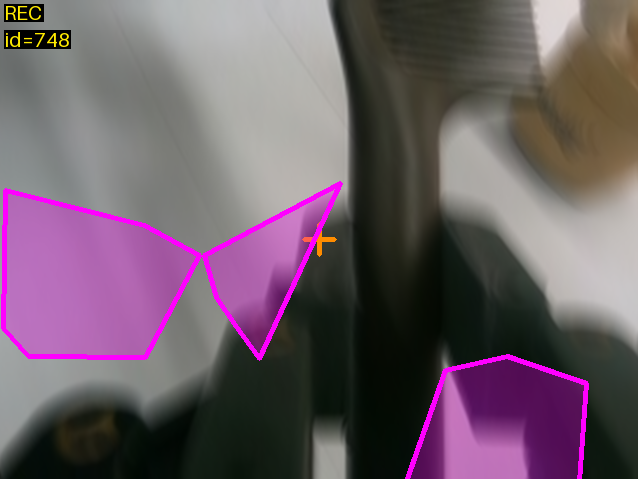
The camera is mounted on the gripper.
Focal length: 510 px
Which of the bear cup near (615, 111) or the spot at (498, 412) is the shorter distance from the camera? The closer one is the spot at (498, 412).
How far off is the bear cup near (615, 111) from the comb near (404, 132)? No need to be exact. ~21 cm
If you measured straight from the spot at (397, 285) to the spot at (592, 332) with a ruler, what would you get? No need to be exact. Estimated: 3 cm.
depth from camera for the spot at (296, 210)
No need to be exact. About 25 cm from the camera.
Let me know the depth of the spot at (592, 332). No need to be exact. It's roughly 7 cm from the lens.
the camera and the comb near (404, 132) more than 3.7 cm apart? yes
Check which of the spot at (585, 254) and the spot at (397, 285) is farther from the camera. The spot at (585, 254) is deeper.
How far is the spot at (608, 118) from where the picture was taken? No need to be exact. The camera is 24 cm from the spot at (608, 118).
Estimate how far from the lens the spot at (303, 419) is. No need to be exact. Approximately 5 cm.
